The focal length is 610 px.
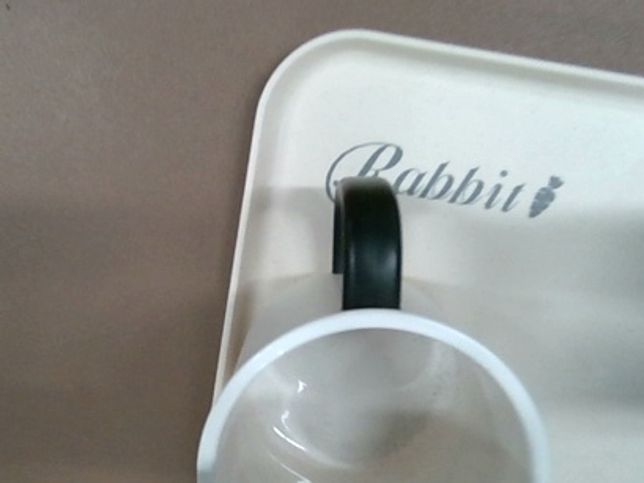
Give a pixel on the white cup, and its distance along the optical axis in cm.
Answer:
[367,439], 24.3 cm

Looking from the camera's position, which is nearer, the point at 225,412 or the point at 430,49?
the point at 225,412

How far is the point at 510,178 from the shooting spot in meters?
0.234

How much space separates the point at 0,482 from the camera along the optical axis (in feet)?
0.814

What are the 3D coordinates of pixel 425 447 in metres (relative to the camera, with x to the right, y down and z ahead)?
(0.040, 0.080, 0.234)

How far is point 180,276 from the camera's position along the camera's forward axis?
9.40 inches

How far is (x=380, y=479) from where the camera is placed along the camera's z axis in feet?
0.772

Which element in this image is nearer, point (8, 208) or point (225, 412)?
point (225, 412)

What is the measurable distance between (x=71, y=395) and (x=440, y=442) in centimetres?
15.1

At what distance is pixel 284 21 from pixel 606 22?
11.4 cm

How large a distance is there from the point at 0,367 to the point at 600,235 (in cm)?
24.5

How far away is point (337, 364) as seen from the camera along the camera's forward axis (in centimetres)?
24.0

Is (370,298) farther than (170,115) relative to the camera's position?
No

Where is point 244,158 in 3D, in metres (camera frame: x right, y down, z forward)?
(-0.030, -0.031, 0.234)

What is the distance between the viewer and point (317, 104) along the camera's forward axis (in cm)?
22.6

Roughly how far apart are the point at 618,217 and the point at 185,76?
0.170 meters

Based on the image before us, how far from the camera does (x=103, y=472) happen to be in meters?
0.249

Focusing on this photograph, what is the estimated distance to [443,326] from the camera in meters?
0.154
